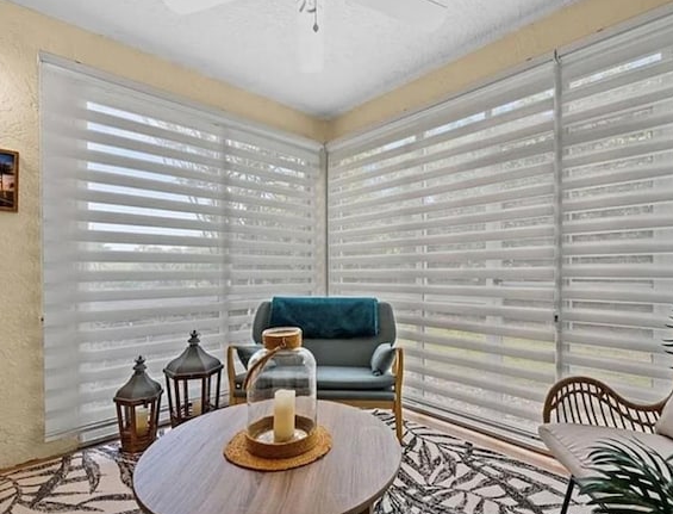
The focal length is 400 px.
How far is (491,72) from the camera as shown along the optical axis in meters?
2.61

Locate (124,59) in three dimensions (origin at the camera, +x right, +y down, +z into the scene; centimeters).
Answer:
(-138, -129, 264)

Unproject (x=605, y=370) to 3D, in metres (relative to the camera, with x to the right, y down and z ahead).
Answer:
(1.43, 0.60, 2.06)

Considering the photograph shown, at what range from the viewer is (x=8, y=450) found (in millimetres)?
2159

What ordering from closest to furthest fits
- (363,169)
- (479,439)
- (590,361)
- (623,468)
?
1. (623,468)
2. (590,361)
3. (479,439)
4. (363,169)

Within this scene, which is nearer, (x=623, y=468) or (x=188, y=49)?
(x=623, y=468)

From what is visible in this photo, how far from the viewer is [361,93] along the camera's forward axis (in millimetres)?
3335

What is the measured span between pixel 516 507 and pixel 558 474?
0.47m

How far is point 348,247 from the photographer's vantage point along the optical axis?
3628 millimetres

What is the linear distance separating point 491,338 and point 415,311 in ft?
2.09

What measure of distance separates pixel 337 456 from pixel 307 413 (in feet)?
0.78

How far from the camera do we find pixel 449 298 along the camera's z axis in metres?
2.83

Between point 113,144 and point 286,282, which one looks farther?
point 286,282

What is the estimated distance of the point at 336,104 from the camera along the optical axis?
3.55 m

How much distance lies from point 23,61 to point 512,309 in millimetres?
3177

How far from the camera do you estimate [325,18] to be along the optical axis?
7.60ft

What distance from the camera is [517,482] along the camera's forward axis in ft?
6.46

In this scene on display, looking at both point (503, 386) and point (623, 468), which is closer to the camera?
point (623, 468)

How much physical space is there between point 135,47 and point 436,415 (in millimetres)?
3284

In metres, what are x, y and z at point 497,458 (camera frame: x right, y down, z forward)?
(0.93, 1.16, 2.24)

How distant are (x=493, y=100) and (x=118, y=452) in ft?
10.5

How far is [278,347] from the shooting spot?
1367 mm

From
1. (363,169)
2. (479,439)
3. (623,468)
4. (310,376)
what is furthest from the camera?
(363,169)
